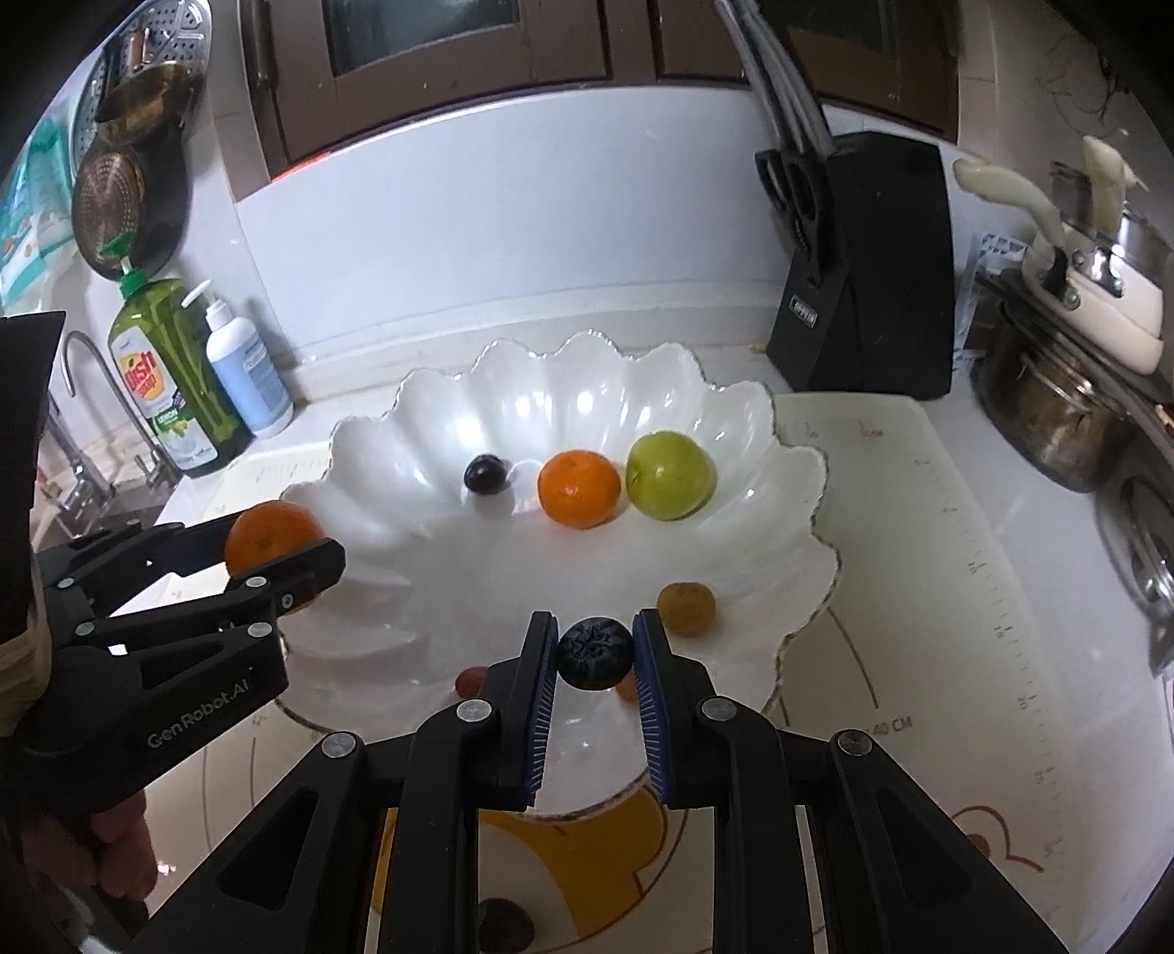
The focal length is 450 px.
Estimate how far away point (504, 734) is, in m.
0.07
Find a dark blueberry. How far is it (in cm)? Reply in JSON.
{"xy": [596, 650], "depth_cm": 10.9}
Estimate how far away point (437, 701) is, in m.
0.19
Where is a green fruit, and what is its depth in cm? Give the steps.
Position in the image: (670, 478)
Endpoints: (634, 444), (699, 508)
Apparent size = √((699 − 634)² + (508 − 444)²) = 91 px
Physical size ≈ 4.9 cm
Distance = focal length × physical size / apparent size = 450 × 4.9 / 91 = 24.2 cm
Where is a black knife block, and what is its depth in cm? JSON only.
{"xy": [866, 323], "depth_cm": 27.4}
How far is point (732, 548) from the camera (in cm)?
22.1
